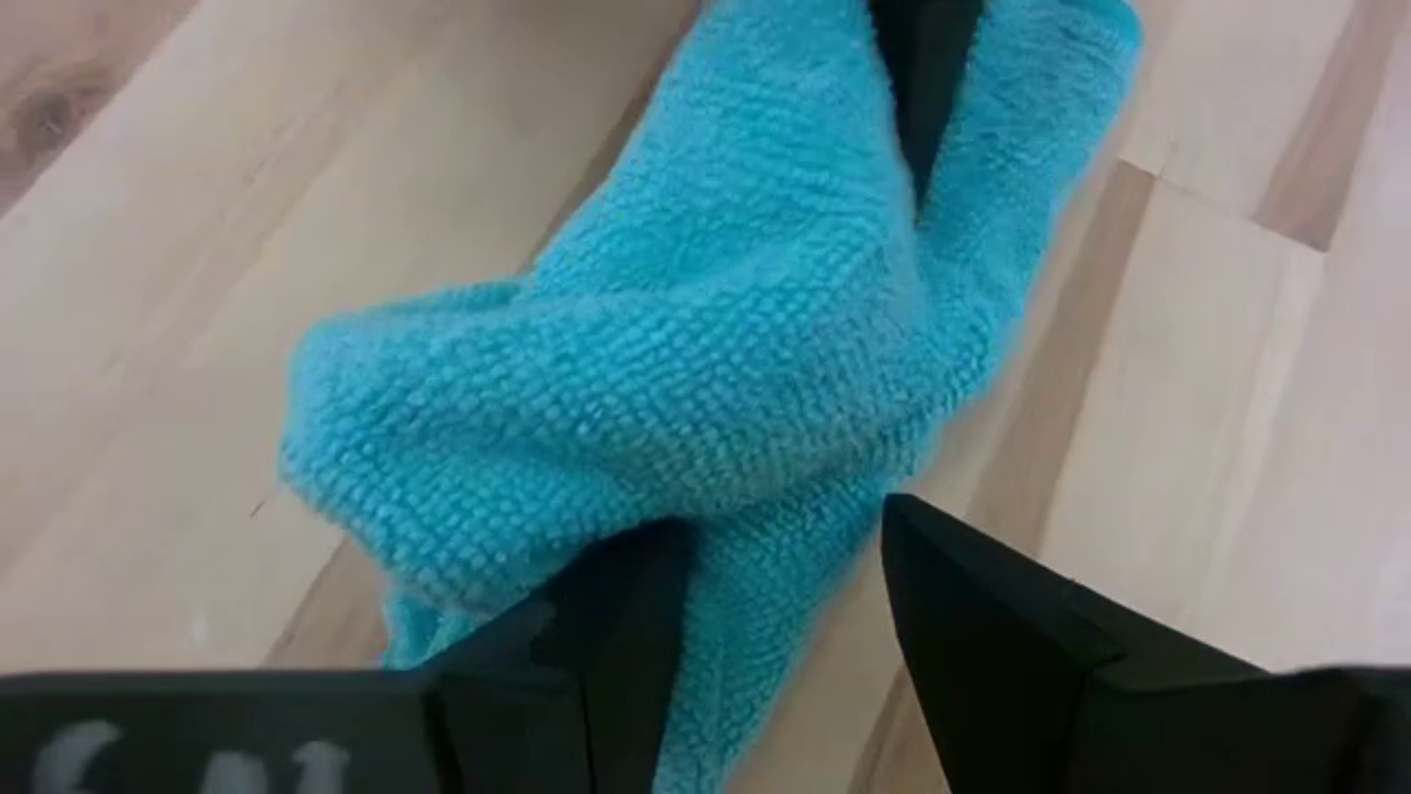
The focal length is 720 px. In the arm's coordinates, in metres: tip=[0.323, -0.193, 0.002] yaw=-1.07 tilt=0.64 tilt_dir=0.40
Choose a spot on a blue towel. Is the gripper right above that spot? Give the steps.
Blue towel: pixel (686, 376)
Going straight down, the gripper lands at: (777, 529)
Error right in the image ~ -0.016 m
Error up in the image ~ 0.015 m
Image right, in the arm's axes = (cos(yaw), sin(yaw)) = (cos(-1.07), sin(-1.07)) = (0.480, -0.877)
Image up, in the arm's axes = (-sin(yaw), cos(yaw)) = (0.877, 0.480)
Move = error right * image right + error up * image up = -0.016 * (0.480, -0.877) + 0.015 * (0.877, 0.480) = (0.005, 0.021) m
Goal = tip + move = (0.323, -0.193) + (0.005, 0.021) = (0.328, -0.172) m
Distance to move = sqrt(0.005**2 + 0.021**2) = 0.022 m
Lined up (within 0.02 m)? 0.022 >= 0.02, so no
